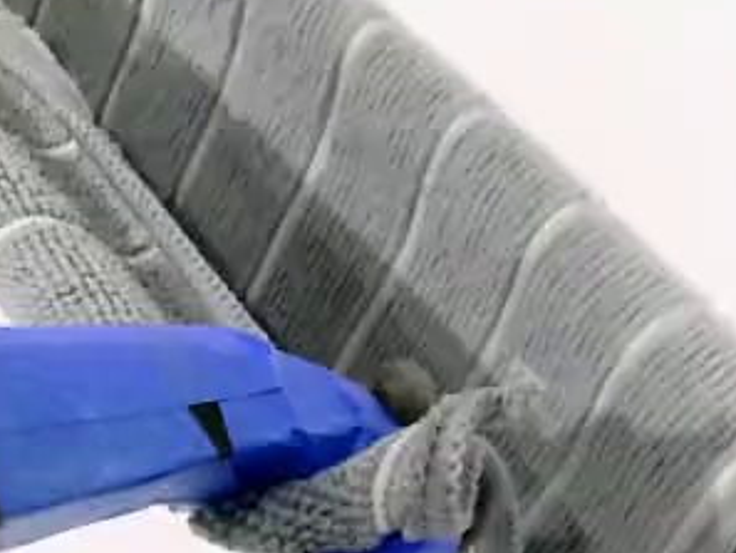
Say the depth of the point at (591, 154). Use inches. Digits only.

7

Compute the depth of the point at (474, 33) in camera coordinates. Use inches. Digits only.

8

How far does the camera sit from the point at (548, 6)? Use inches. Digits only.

7

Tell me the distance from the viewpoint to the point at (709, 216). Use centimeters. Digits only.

18

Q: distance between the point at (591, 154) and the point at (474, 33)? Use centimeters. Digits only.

3

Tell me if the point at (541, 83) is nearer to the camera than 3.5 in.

Nope

